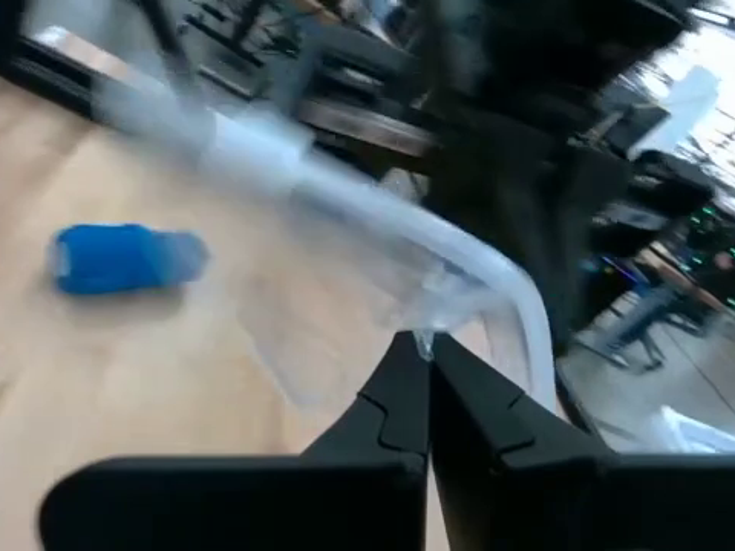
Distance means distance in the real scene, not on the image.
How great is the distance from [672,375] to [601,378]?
125.0 cm

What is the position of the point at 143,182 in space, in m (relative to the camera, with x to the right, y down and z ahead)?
(-0.219, -0.091, 0.481)

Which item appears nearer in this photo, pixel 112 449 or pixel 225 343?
pixel 112 449

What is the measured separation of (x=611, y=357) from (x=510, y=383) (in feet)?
12.473

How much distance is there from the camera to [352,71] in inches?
6.76

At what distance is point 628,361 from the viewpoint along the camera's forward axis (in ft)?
11.520

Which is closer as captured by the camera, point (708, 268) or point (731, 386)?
point (708, 268)

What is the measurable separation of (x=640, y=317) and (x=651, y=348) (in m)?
0.604

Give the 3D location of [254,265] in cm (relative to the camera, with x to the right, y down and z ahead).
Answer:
(-11.2, -1.0, 49.1)

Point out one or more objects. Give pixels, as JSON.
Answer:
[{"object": "clear bag", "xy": [447, 300]}, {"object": "drawn-out band", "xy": [267, 153]}]

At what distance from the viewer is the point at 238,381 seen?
0.373 m

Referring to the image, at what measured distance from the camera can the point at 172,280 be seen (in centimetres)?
39.7

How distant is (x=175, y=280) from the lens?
0.402m

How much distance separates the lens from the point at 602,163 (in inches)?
7.24

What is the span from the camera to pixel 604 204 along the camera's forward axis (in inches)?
7.42

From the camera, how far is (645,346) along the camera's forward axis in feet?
12.096

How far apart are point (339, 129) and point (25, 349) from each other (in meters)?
0.247

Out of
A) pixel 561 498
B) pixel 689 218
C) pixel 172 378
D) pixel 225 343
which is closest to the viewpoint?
pixel 561 498
